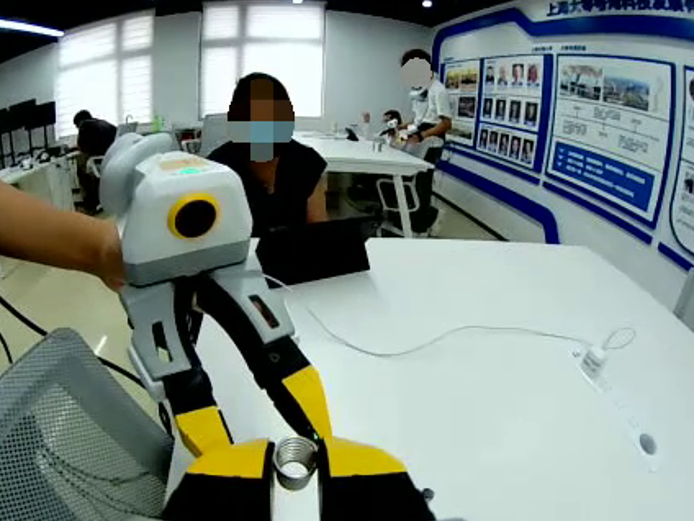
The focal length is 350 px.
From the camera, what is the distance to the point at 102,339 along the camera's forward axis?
141.6cm

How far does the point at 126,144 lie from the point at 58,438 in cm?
23.1

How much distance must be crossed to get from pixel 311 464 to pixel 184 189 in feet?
0.434

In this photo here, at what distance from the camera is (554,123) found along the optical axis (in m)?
2.294

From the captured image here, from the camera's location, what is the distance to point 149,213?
0.143 m

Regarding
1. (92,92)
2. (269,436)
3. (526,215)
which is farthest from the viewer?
(92,92)

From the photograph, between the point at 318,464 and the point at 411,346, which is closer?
the point at 318,464

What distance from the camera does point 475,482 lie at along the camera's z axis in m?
0.277

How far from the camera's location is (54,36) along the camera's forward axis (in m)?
2.772

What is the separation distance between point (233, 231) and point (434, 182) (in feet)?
15.473

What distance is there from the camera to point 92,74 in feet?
10.614

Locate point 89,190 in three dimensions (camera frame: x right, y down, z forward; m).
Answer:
(-2.754, -0.810, 2.930)

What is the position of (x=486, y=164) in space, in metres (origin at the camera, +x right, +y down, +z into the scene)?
(1.496, -1.008, 3.346)

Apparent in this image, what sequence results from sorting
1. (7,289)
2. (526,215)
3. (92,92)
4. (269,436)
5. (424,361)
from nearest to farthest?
(269,436), (424,361), (7,289), (526,215), (92,92)

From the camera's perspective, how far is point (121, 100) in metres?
3.531

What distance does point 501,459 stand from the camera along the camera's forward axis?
0.990 feet

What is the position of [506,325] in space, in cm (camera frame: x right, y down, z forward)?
(27.8, 10.6, 54.4)

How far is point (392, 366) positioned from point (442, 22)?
15.775 feet

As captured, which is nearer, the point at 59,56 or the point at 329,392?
the point at 329,392

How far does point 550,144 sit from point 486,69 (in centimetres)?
125.5

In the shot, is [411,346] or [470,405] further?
[411,346]

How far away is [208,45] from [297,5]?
1.266 meters

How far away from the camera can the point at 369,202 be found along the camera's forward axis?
8.401 ft
